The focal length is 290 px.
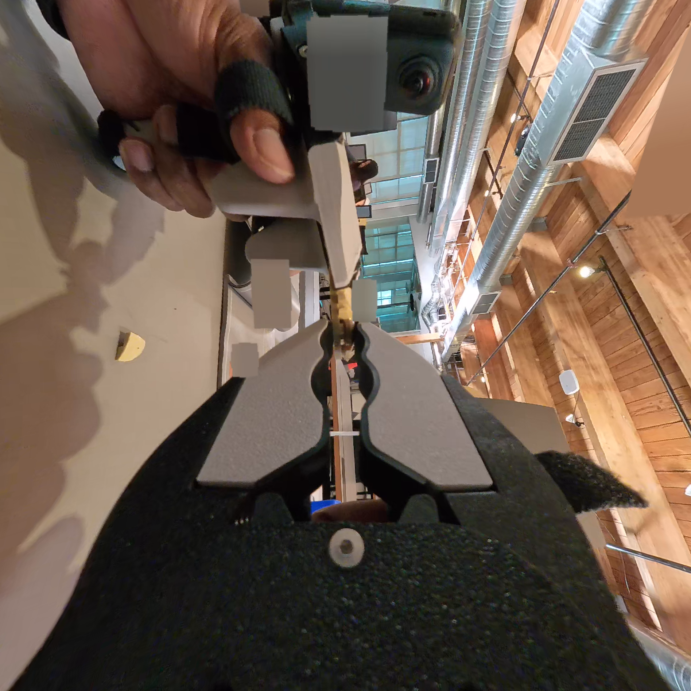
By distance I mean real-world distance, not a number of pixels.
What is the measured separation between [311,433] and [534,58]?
17.535 feet

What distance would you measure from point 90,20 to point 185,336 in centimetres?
16.3

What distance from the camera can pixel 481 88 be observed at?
4174mm

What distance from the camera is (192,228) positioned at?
0.807 feet

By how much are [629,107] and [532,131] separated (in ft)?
2.836

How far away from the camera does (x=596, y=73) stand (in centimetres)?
195.4

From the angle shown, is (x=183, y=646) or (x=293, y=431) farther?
(x=293, y=431)

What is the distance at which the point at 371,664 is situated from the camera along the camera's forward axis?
0.038m

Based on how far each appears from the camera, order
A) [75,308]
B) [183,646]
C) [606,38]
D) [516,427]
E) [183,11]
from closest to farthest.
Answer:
[183,646] < [183,11] < [75,308] < [516,427] < [606,38]

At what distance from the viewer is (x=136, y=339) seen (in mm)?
171

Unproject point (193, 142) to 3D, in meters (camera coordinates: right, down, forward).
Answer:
(-0.069, -0.092, 0.133)

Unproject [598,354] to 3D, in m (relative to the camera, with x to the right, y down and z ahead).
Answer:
(2.809, 0.116, 3.274)

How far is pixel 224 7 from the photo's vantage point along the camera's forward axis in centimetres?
11.9

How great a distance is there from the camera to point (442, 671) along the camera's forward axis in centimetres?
3.8

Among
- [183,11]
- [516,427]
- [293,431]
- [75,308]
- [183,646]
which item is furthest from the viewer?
[516,427]

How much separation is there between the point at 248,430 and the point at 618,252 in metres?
3.441

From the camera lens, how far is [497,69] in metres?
3.915

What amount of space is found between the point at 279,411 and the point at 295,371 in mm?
18

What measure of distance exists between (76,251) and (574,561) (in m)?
0.215

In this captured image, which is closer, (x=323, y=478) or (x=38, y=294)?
(x=323, y=478)

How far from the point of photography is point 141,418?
0.174 m

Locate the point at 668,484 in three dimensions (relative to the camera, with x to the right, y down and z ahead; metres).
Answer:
(2.909, 1.264, 2.646)
